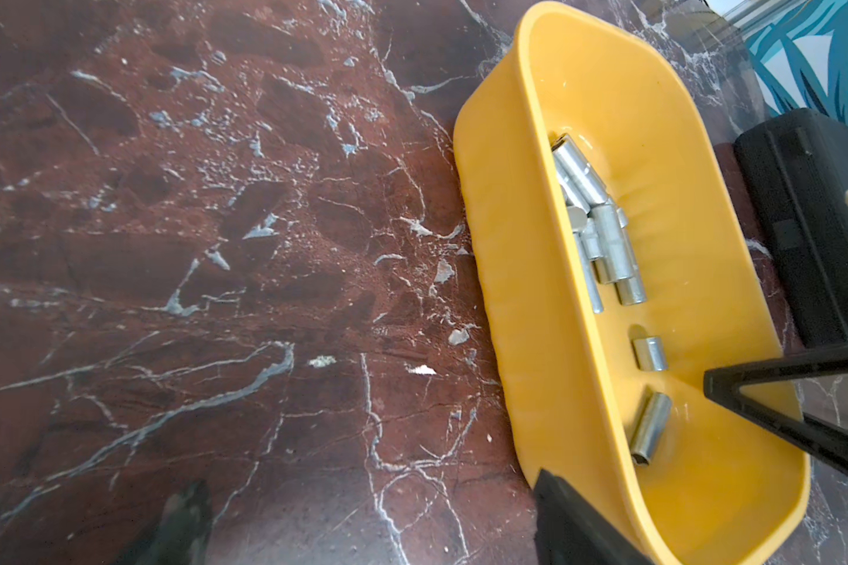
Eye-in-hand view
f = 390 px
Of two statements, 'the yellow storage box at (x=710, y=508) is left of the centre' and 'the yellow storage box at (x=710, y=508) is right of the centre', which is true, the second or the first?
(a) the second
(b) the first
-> a
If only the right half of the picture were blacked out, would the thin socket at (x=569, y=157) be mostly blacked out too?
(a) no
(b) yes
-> b
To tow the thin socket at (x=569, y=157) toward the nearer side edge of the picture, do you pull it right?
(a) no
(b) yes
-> b
